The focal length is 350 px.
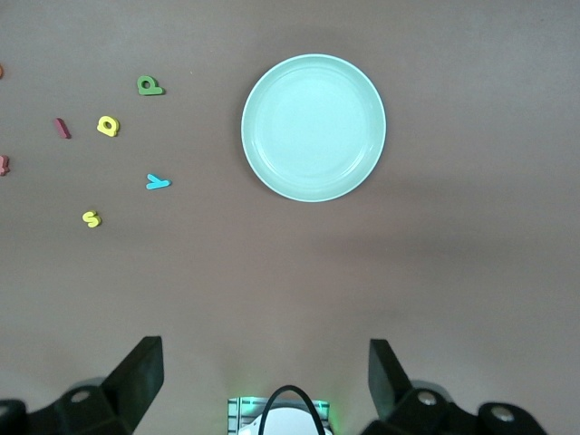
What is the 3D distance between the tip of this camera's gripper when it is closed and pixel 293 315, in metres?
0.459

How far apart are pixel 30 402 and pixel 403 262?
74.6 centimetres

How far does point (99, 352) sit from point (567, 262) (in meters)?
0.830

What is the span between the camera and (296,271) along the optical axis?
22.81 inches

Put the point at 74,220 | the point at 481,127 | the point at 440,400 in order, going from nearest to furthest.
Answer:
the point at 440,400 → the point at 481,127 → the point at 74,220

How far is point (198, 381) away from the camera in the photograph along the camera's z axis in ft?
2.157

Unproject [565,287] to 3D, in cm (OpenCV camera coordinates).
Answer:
(46.9, 11.8, 59.7)

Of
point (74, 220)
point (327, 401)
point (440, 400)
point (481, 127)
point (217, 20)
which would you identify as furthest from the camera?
point (327, 401)

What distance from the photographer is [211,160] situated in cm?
51.7

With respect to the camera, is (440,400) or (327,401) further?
(327,401)

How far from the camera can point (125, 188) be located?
1.734 ft

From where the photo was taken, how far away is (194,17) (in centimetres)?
45.3

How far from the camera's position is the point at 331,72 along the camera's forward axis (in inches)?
18.38

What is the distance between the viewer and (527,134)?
0.510 m

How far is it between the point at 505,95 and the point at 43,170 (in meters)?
0.679

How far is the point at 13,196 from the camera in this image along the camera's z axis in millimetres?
530

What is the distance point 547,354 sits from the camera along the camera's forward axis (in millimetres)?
644

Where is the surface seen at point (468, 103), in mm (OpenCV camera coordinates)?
(250, -164, 494)

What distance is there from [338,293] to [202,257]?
0.234m

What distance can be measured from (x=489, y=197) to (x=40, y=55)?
26.53 inches

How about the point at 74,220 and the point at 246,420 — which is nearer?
the point at 74,220

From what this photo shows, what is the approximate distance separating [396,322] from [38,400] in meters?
0.690

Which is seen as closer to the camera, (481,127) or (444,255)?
(481,127)

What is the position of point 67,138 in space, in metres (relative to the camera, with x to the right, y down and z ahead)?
(-0.322, -0.116, 0.498)

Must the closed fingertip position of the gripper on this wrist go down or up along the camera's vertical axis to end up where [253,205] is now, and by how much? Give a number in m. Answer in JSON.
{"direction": "up", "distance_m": 0.081}

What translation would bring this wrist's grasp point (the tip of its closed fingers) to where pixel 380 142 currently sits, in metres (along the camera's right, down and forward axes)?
(0.133, -0.166, 0.325)

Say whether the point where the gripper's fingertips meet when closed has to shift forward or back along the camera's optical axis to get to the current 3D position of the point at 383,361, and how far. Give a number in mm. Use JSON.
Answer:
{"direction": "back", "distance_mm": 37}
